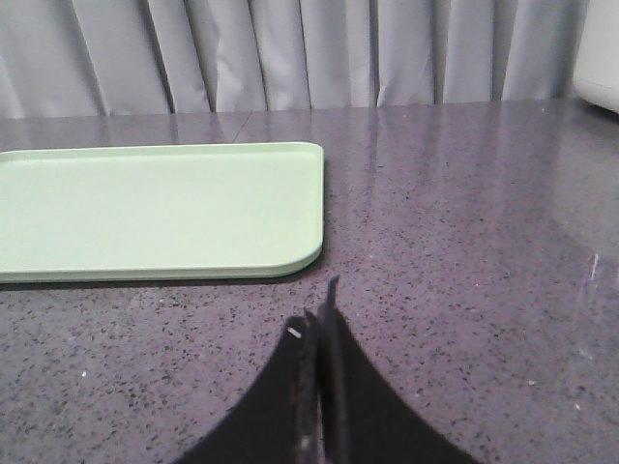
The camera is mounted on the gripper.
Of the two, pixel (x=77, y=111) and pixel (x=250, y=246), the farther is pixel (x=77, y=111).
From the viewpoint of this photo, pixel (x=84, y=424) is 20.8 centimeters away.
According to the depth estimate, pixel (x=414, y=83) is 73.1 centimeters from the camera.
